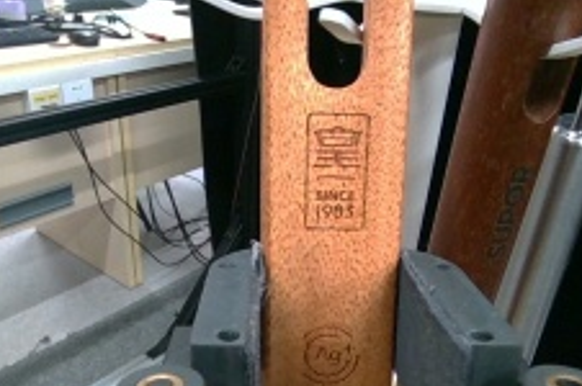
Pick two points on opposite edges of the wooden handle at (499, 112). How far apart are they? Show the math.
Actual size ≈ 1.8 cm
Opposite edges: (464, 101), (550, 129)
Apparent size = sqrt((550 - 464)^2 + (129 - 101)^2) = 90 px
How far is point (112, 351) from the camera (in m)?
1.511
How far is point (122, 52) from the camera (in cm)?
140.4
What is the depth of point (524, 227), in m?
0.143
